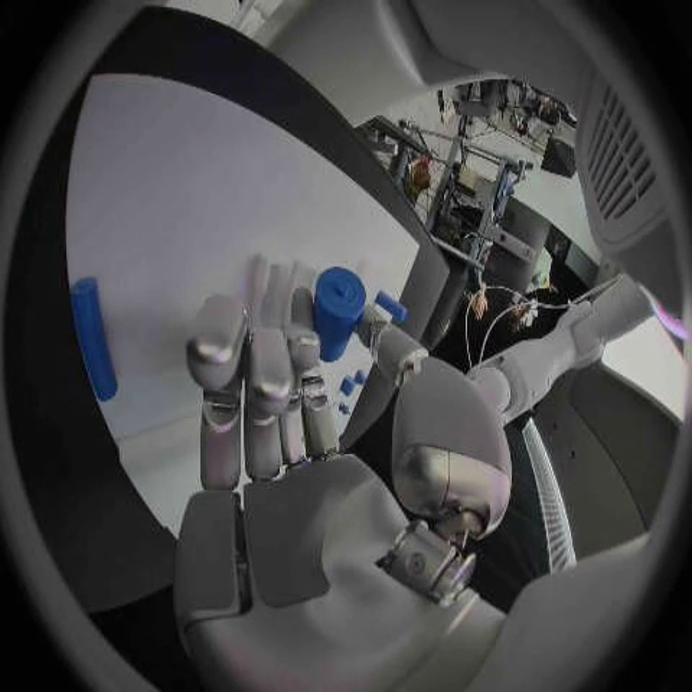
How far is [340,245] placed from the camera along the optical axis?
0.546 feet

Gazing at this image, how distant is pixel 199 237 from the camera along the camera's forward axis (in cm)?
8.2

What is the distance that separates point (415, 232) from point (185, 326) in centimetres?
30.7

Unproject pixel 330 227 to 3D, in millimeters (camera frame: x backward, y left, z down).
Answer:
(-147, 8, -78)

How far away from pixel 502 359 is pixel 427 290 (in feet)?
0.762

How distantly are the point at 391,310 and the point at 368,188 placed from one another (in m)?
0.122

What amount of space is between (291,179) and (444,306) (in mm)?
1409

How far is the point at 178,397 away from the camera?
10.9cm

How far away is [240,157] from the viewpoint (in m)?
0.077

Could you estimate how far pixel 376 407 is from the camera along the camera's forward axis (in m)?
0.672

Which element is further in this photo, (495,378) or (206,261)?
(495,378)

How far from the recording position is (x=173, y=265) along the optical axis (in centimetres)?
7.7

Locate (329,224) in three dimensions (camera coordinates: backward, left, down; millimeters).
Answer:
(-145, 9, -78)

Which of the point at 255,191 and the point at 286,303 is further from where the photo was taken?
the point at 286,303

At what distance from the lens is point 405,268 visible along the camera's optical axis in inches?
11.69

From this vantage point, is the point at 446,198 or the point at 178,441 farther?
the point at 446,198

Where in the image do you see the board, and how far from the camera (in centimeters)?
(188, 188), 6.5 centimeters

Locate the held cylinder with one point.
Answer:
[339, 309]

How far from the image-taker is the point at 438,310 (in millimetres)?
1290
